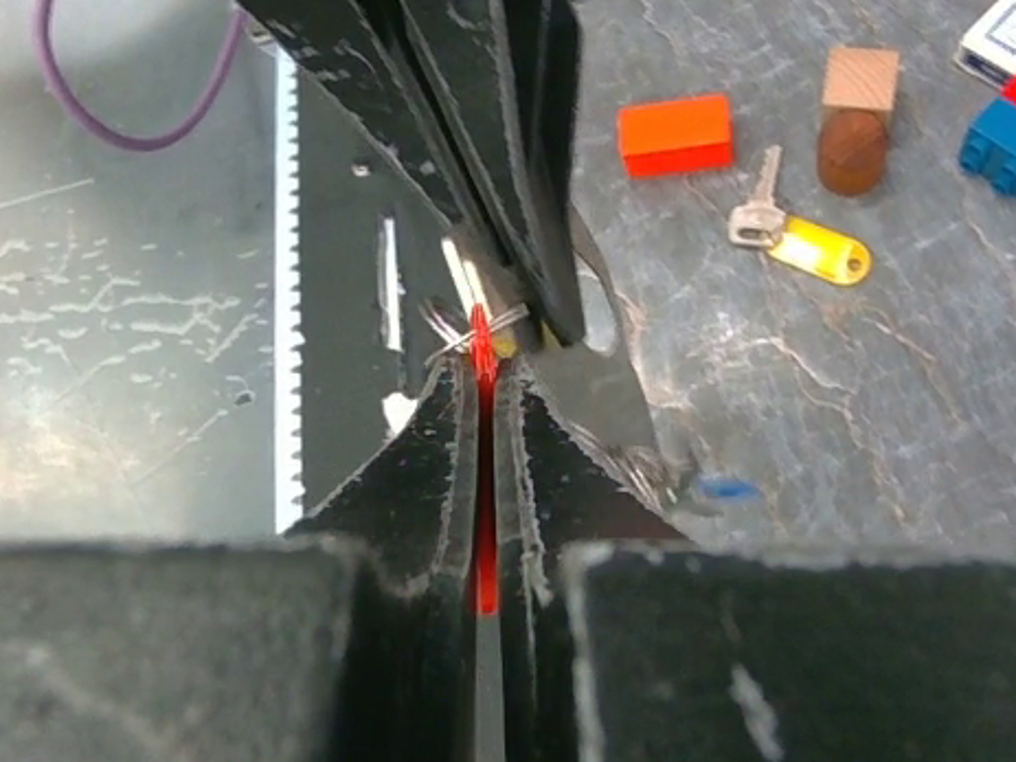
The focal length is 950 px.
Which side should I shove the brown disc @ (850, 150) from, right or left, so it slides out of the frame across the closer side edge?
Left
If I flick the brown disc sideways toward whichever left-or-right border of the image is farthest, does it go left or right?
Left
